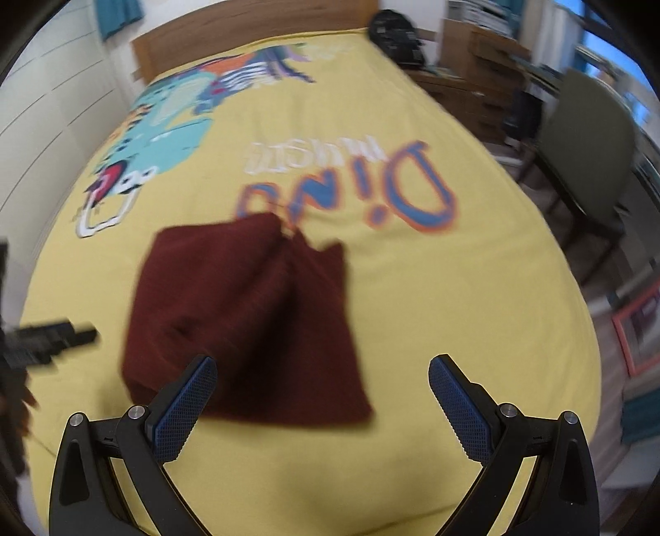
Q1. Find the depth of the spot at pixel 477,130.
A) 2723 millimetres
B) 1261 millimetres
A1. B

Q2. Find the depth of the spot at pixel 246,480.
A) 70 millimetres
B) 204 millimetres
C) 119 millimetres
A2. B

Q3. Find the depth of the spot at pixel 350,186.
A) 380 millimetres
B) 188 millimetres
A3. A

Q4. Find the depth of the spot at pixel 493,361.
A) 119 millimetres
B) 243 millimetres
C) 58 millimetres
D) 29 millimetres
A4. B

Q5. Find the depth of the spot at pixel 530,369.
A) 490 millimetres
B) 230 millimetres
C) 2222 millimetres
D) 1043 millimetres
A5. B

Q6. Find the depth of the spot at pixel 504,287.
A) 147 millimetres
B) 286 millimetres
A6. B

